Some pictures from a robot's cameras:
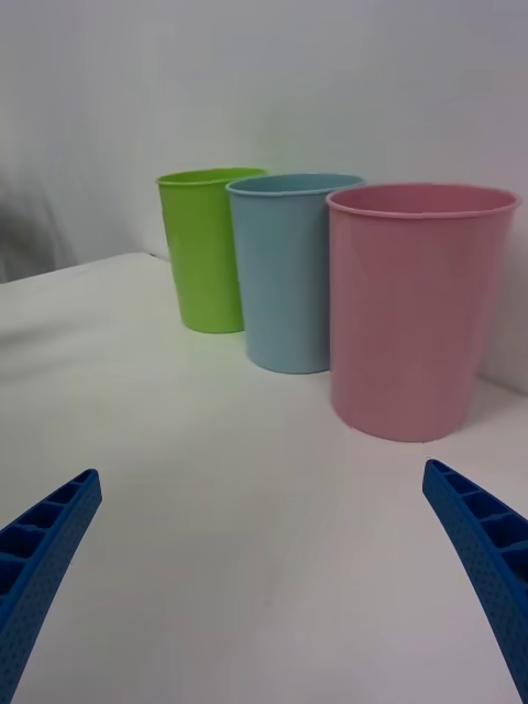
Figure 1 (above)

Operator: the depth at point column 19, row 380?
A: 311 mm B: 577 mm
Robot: B
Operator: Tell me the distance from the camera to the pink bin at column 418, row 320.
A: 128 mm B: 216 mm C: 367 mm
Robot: C
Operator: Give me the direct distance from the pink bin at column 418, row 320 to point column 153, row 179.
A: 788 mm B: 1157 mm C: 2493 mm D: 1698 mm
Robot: A
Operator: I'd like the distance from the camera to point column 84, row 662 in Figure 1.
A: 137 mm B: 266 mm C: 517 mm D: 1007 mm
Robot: B
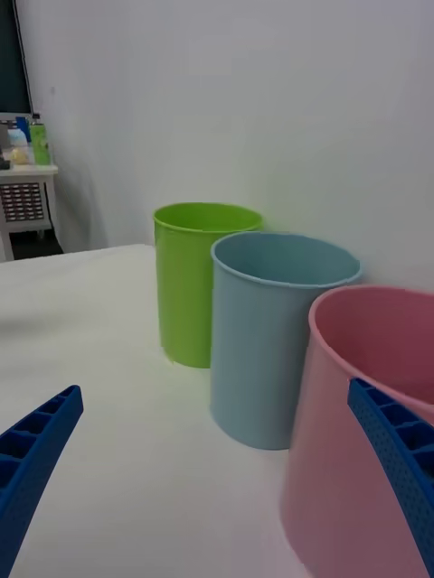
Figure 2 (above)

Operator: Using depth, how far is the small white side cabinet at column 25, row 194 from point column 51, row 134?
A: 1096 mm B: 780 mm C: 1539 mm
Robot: A
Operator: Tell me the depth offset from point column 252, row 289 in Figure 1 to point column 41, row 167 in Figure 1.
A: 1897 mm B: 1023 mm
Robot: B
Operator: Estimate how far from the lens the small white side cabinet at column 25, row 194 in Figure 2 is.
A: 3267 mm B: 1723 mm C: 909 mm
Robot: A
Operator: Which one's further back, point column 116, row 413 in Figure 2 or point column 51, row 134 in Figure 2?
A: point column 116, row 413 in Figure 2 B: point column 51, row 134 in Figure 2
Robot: B
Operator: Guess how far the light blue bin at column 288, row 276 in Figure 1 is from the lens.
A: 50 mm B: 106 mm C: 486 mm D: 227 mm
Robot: C
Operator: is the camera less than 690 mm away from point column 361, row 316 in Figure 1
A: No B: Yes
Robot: B
